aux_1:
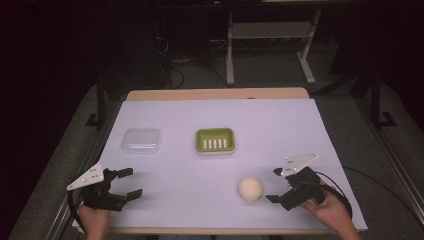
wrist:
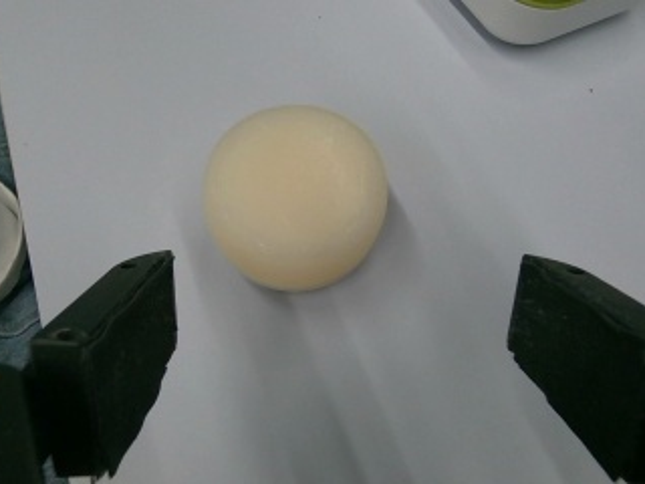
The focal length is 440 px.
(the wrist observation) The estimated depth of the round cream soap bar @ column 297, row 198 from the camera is 141 mm.
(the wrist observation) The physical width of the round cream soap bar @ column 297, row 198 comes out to 63 mm.
